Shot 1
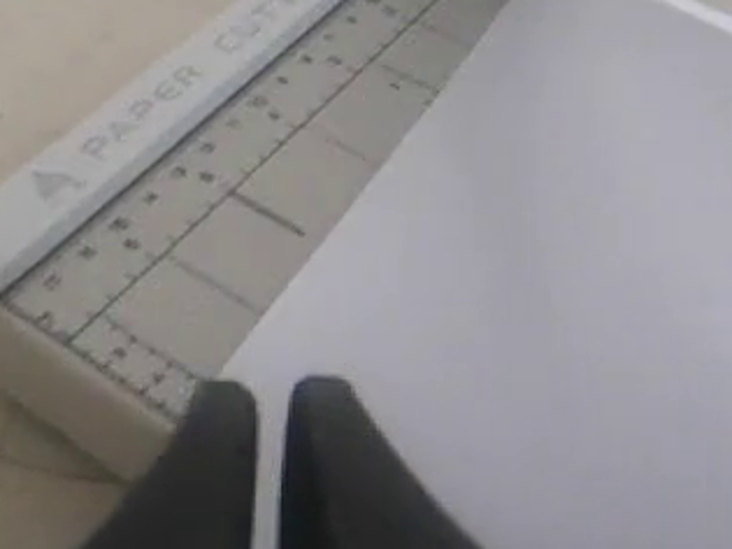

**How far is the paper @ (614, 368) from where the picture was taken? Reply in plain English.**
Close to 0.232 m.

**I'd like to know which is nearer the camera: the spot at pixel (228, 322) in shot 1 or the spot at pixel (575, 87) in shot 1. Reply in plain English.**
The spot at pixel (228, 322) in shot 1, I think.

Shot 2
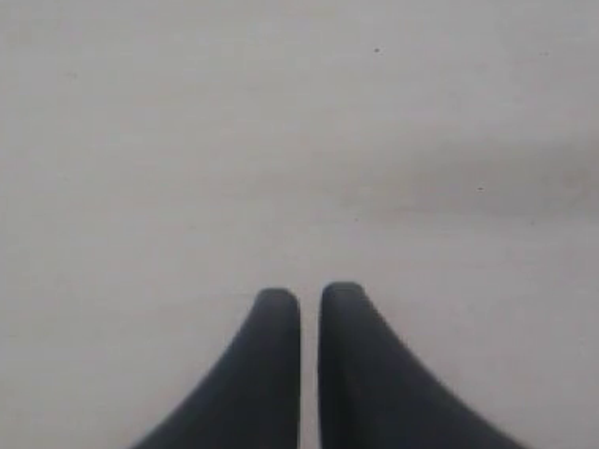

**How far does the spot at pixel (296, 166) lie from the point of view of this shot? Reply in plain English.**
It's about 0.419 m away.

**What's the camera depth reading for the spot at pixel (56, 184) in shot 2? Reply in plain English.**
About 0.431 m from the camera.

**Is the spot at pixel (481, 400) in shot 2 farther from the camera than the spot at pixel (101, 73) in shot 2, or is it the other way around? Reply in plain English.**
Farther: the spot at pixel (101, 73) in shot 2

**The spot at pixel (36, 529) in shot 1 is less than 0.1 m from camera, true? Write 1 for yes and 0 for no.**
0

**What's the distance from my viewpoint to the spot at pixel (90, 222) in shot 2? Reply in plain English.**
0.403 m from the camera.

